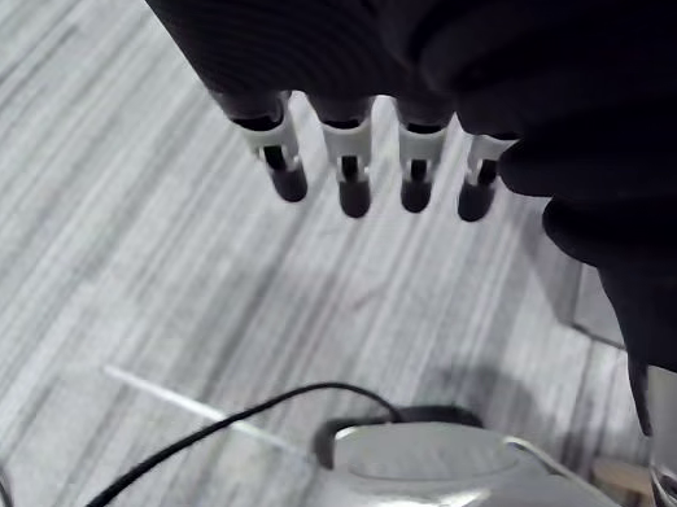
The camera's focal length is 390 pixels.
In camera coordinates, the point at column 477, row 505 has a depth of 21.3 centimeters.
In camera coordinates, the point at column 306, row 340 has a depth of 44.9 centimeters.
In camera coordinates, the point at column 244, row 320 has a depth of 45.7 centimeters.
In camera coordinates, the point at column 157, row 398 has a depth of 42.5 centimeters.
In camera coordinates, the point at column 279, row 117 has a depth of 11.7 centimeters.
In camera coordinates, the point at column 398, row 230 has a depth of 50.4 centimeters.
